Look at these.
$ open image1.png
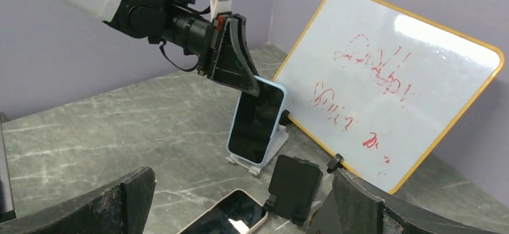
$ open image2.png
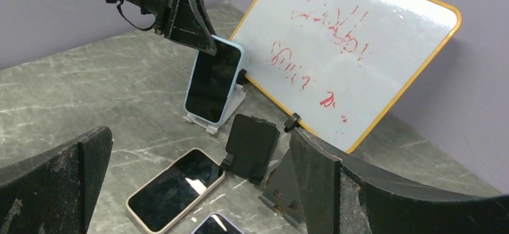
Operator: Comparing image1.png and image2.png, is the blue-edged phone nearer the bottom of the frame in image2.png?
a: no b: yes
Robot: a
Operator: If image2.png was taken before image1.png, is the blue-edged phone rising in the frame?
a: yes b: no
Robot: b
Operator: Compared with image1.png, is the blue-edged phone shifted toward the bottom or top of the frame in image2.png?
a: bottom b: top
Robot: b
